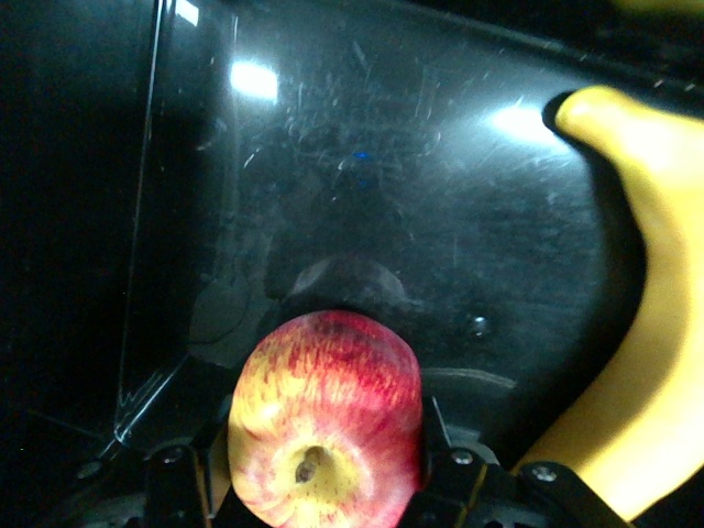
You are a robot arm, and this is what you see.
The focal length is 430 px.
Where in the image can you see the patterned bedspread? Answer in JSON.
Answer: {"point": null}
Need depth of the surface at 631,40 from the camera. Answer in cm. Answer in JSON.
Answer: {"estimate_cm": 14}
Nearer to camera: the surface at 152,470, or the surface at 142,110? Answer in JSON.
Answer: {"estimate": "surface at 152,470"}
Point to the apple. Answer in JSON.
Answer: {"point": [326, 406]}
